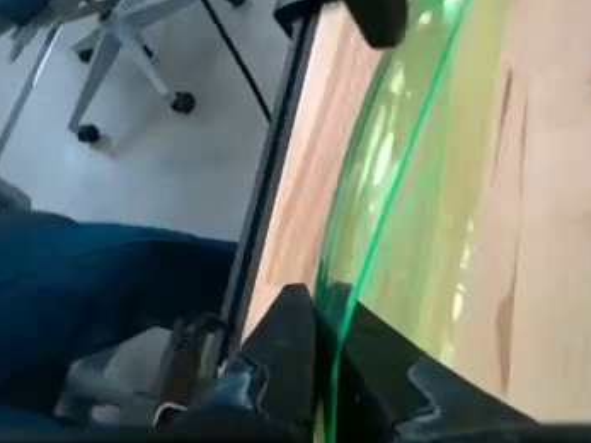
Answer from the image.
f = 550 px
The estimated depth of the point at (x=535, y=157) from the camera is 277 millimetres.
From the point at (x=535, y=157) to the point at (x=574, y=385) it is 108 millimetres.
The estimated distance from the point at (x=0, y=142) to the point at (x=68, y=103) is 398 millimetres.
The camera depth at the point at (x=68, y=103) is 1993 millimetres.
Measured in 3D, the distance from the point at (x=222, y=92) to the point at (x=462, y=389) is 1577 millimetres.
For the point at (x=462, y=389) versus the point at (x=0, y=142), closer to the camera is the point at (x=462, y=389).
